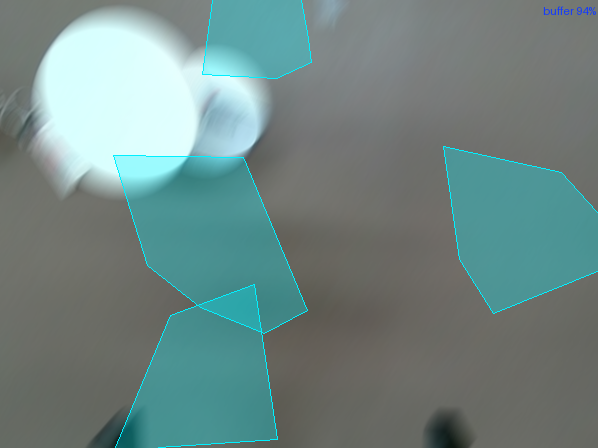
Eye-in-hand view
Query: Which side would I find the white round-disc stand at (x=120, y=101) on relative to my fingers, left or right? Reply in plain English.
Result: For alignment with the white round-disc stand at (x=120, y=101), the direction of travel is left.
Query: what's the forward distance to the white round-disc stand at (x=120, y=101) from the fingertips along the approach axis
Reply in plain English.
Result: The remaining forward travel before the fingers are even with the white round-disc stand at (x=120, y=101) is 18.9 cm.
